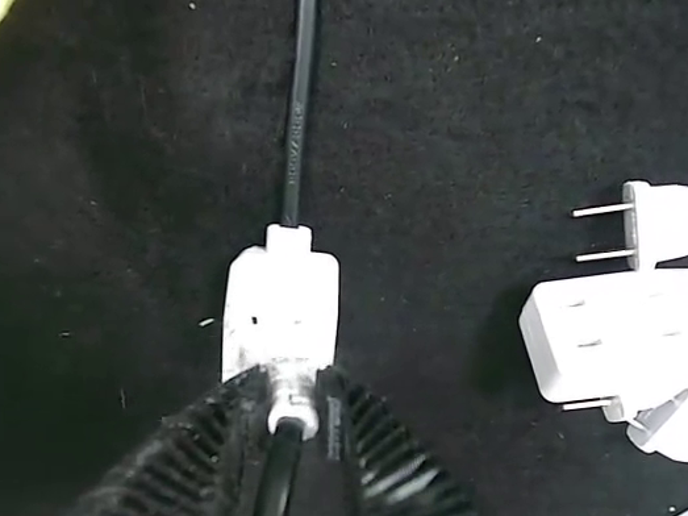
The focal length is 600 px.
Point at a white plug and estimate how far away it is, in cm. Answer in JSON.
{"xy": [674, 220], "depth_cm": 15.3}
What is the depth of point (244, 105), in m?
0.15
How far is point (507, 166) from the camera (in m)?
0.16
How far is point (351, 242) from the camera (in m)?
0.17
